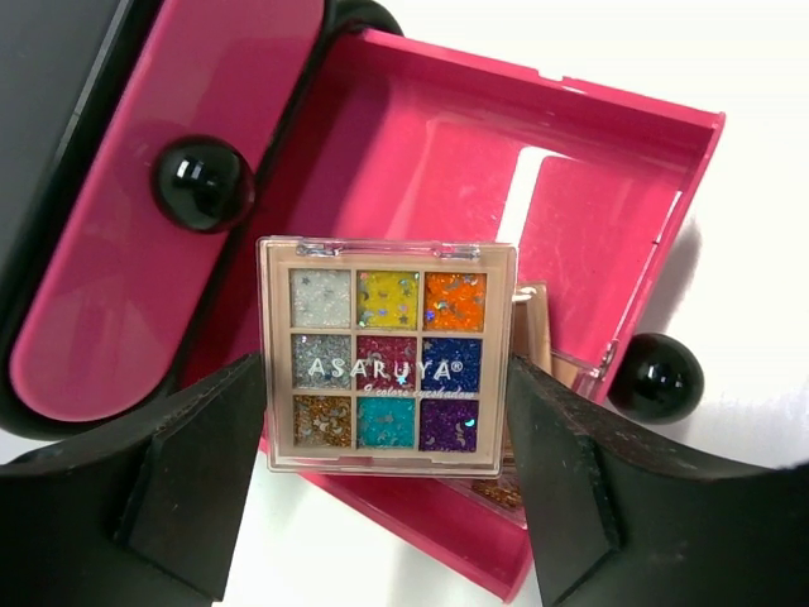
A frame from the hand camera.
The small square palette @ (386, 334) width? ~6.8 centimetres
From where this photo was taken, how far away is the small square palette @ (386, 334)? ~13.8 centimetres
